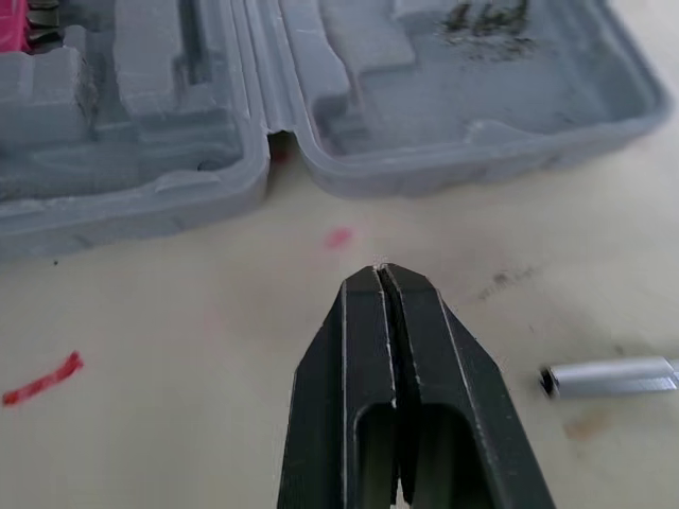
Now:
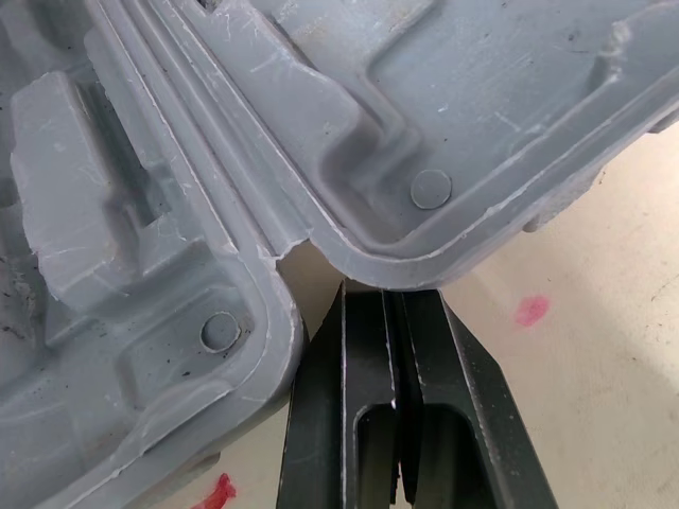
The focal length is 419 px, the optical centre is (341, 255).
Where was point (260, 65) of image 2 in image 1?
moved
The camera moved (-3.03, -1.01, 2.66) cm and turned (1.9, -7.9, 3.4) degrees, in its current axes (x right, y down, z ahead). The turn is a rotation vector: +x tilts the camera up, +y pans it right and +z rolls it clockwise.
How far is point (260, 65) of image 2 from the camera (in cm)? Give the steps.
Match in image 1: it moved, so can't triangulate
Depth by eye ≈ 9.1 cm
